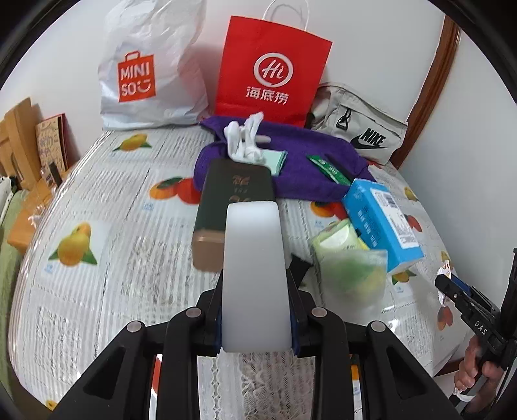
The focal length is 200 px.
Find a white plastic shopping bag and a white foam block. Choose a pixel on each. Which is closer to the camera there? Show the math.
White plastic shopping bag: at (149, 73), depth ≈ 23.9 cm
White foam block: at (255, 321), depth ≈ 8.2 cm
Compare the depths: 8.2 < 23.9
Closer to the camera: white foam block
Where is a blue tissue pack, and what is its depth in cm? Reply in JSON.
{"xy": [372, 209], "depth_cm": 25.7}
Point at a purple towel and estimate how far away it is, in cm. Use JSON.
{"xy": [300, 180], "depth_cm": 28.2}
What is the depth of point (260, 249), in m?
0.103
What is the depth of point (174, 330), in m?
0.063
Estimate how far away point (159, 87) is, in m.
0.269
